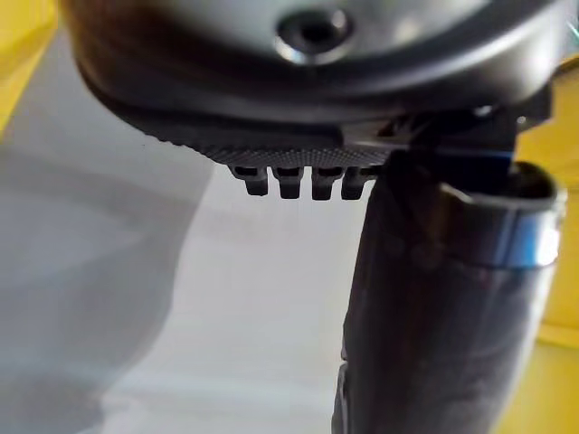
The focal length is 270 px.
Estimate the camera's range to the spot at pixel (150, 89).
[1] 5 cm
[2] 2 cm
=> [1]
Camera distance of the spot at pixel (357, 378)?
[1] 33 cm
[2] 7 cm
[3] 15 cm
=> [2]
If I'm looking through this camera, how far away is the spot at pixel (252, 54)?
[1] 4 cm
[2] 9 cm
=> [1]
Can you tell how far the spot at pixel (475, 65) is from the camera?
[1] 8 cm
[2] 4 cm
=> [2]
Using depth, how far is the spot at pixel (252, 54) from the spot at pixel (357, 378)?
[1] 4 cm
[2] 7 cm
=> [2]
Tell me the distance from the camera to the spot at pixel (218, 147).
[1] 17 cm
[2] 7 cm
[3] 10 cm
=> [2]
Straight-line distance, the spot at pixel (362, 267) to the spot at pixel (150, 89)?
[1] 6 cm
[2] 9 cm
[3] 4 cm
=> [1]
